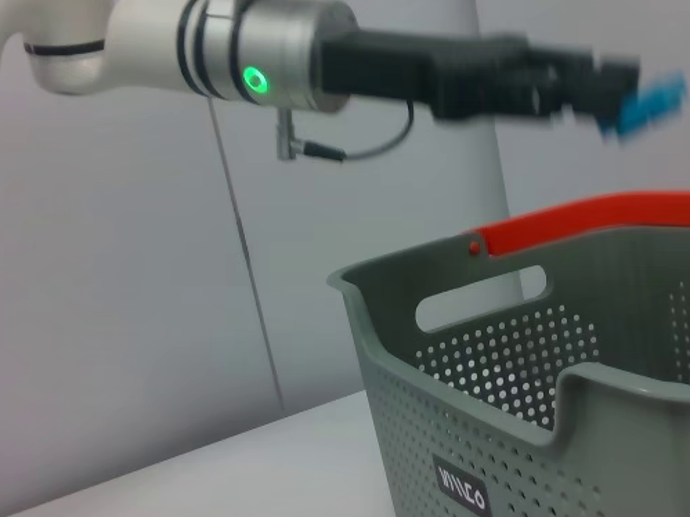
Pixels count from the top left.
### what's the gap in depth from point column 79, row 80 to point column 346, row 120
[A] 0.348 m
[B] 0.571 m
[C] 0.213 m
[A] 0.348 m

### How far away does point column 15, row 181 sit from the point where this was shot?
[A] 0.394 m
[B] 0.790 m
[B] 0.790 m

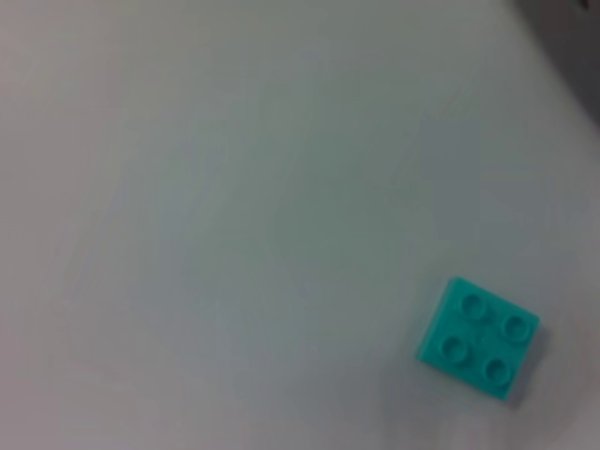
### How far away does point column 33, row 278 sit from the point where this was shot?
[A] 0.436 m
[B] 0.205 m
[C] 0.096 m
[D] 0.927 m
[B] 0.205 m

